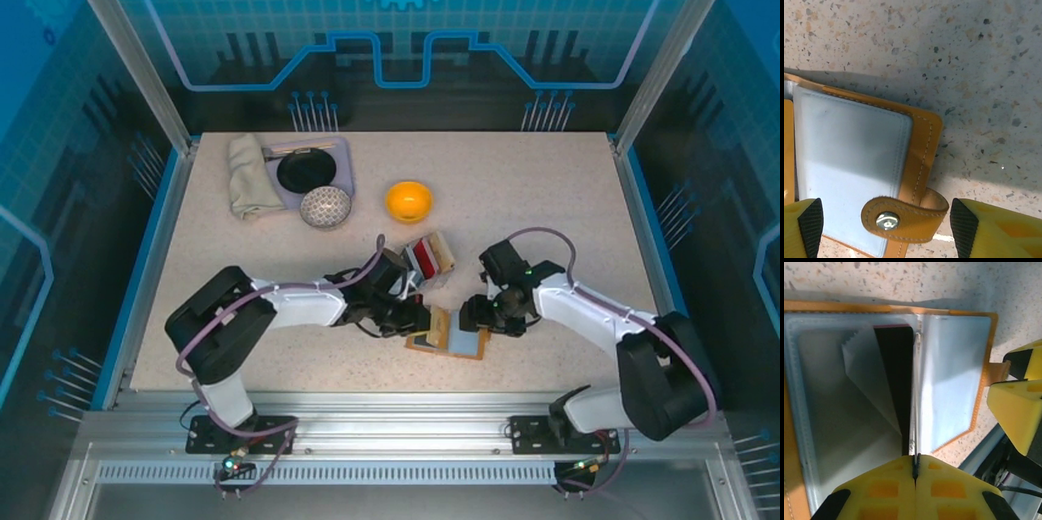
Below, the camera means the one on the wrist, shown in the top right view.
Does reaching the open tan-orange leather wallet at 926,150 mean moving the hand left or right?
Right.
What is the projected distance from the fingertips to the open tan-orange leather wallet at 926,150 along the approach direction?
1.3 cm.
